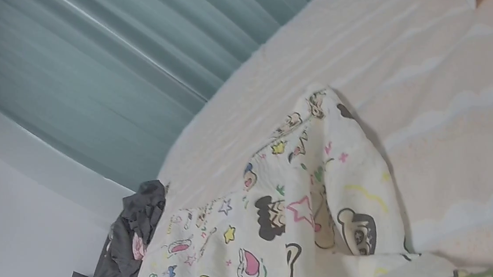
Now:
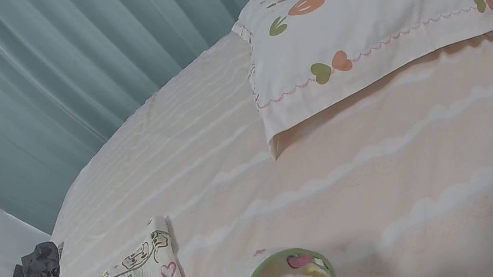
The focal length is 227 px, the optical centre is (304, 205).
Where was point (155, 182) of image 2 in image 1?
[303, 75]
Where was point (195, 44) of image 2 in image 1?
[296, 3]
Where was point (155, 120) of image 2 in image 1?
[277, 52]
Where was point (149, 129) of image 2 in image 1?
[272, 59]
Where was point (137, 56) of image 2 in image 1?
[238, 18]
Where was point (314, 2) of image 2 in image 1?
out of view
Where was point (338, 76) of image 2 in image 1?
out of view
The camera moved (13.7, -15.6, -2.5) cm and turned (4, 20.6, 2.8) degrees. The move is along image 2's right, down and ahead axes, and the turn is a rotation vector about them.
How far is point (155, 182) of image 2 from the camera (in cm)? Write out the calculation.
Match in image 1: (303, 75)
Lens distortion: too large to triangulate
Estimated depth ≈ 38.1 cm
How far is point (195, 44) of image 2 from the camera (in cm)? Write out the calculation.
Match in image 1: (296, 3)
Lens distortion: too large to triangulate
Estimated depth ≈ 102.5 cm
